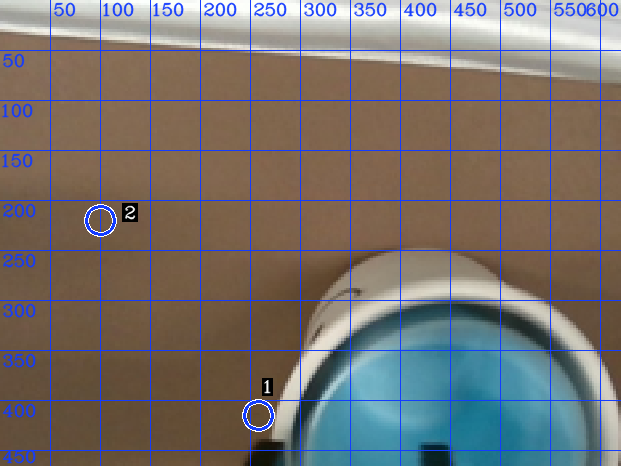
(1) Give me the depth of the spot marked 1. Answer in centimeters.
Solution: The depth is 26.1 cm.
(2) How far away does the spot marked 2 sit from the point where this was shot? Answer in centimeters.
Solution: 25.5 cm.
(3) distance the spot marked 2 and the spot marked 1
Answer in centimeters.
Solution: Estimated: 9.5 cm.
